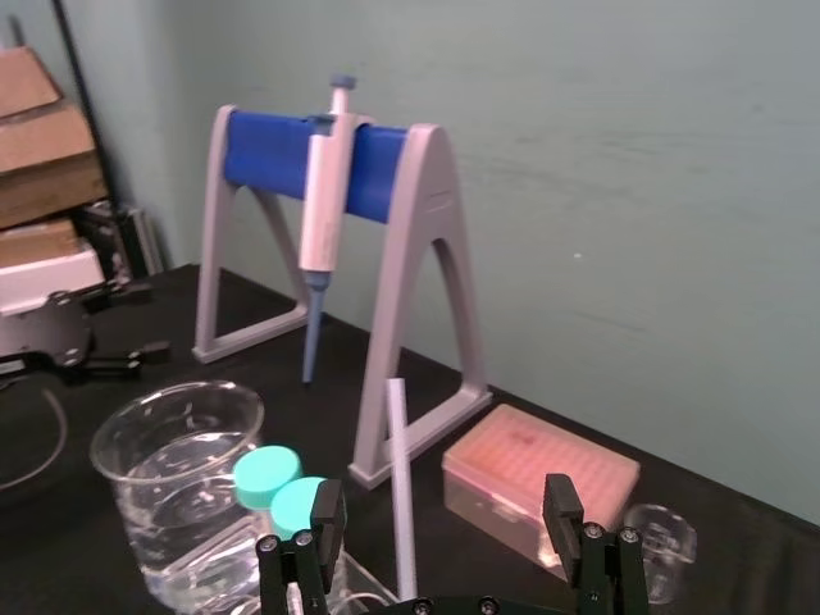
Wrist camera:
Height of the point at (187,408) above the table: 0.104 metres.
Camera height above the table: 0.315 metres.
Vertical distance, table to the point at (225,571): 0.063 metres.
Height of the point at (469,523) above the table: 0.000 metres.
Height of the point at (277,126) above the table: 0.259 metres.
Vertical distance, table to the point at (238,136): 0.246 metres.
